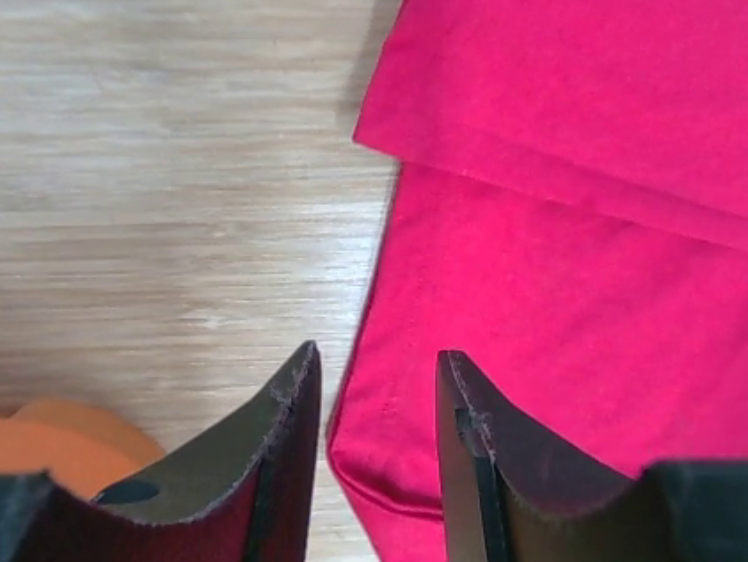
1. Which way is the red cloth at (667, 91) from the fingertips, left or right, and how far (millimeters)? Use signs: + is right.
+91
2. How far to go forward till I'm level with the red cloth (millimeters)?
105
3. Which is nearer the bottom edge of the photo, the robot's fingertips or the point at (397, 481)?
the point at (397, 481)
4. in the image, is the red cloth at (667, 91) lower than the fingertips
no
